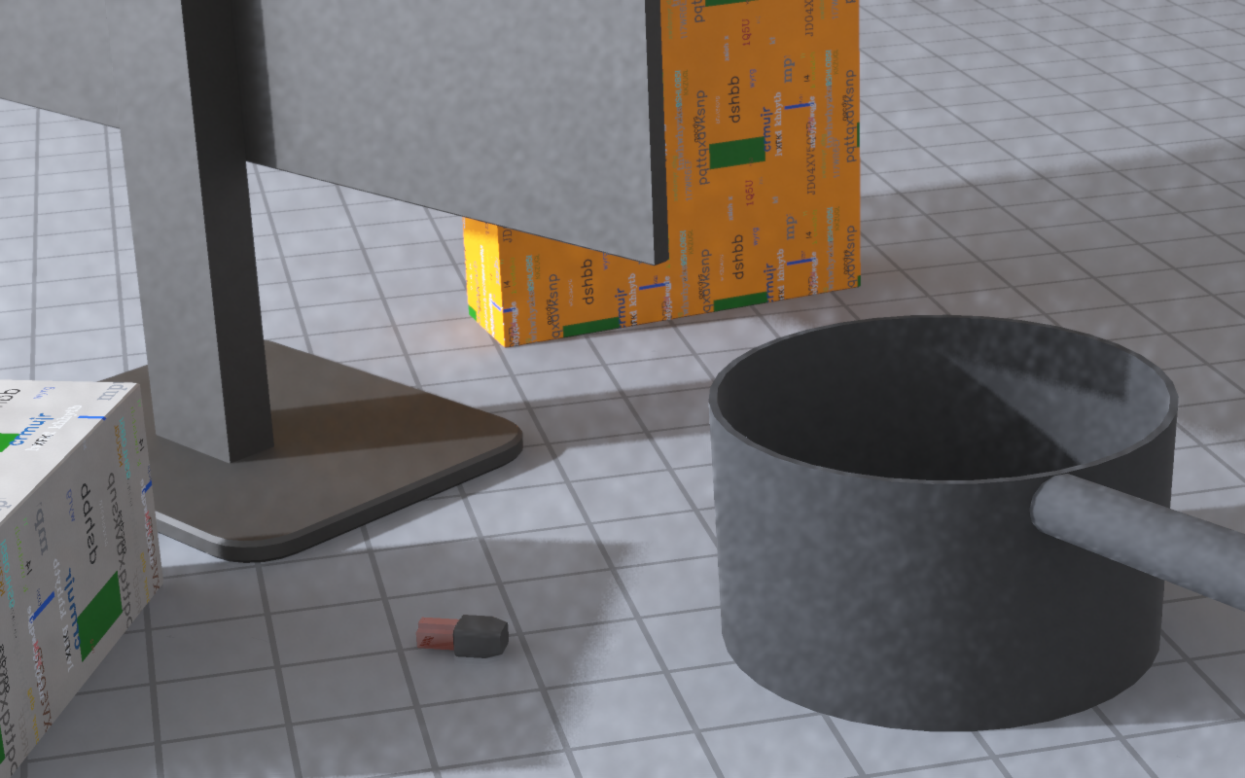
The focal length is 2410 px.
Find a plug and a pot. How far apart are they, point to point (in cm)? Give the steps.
Plug: at (464, 635), depth ≈ 90.1 cm
Pot: at (951, 556), depth ≈ 81.3 cm
Difference across the image ≈ 17.4 cm
Depth difference = 90.1 - 81.3 = 8.8 cm
Distance = sqrt(difference across the image^2 + depth difference^2) = sqrt(17.4^2 + 8.8^2) = 19.5 cm
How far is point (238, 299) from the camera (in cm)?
105.0
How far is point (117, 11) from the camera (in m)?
1.027
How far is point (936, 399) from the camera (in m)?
0.969
